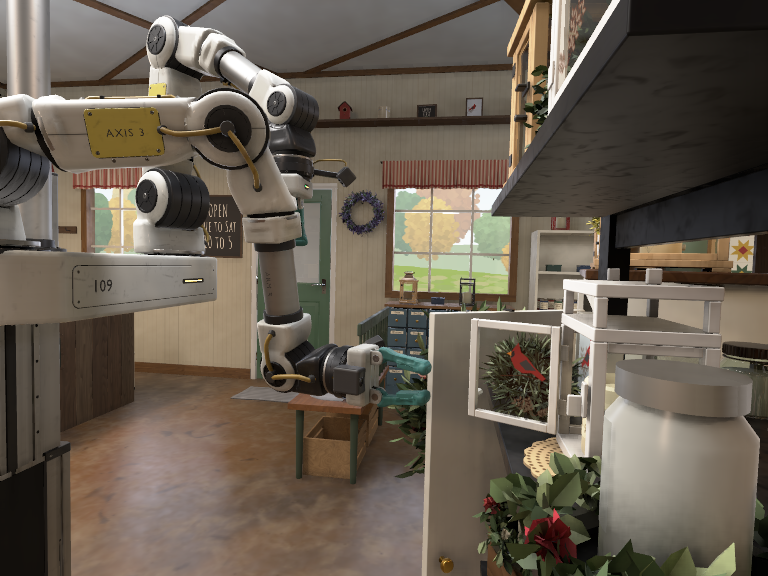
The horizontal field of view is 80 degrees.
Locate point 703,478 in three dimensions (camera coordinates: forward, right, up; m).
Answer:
(0.244, 0.170, -0.102)

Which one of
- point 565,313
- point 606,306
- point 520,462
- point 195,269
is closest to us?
point 606,306

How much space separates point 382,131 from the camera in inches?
177.29

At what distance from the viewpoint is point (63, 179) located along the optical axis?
5.06 meters

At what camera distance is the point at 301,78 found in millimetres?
4601

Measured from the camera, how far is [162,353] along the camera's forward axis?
497.6cm

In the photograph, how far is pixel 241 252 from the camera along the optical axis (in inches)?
187.69

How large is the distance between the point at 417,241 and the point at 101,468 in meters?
3.60

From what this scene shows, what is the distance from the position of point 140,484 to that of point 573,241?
12.689ft

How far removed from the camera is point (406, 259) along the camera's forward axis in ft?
17.11

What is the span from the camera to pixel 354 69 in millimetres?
4490

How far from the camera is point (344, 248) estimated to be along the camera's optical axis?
4616 millimetres

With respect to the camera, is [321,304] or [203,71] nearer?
[203,71]

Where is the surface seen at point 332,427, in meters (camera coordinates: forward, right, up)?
(3.046, -0.343, -0.930)

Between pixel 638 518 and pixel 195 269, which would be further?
pixel 195 269

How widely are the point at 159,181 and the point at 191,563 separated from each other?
1.75m

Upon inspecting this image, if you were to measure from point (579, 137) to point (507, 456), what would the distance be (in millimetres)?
337

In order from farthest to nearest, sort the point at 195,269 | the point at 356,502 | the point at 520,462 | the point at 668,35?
the point at 356,502 → the point at 195,269 → the point at 520,462 → the point at 668,35

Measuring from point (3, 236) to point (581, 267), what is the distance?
4143 millimetres

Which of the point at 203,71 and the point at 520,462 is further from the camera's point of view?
the point at 203,71

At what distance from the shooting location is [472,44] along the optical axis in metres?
3.93

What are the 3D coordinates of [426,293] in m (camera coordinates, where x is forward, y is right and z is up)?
(4.491, 0.418, -0.054)

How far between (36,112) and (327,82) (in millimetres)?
4498
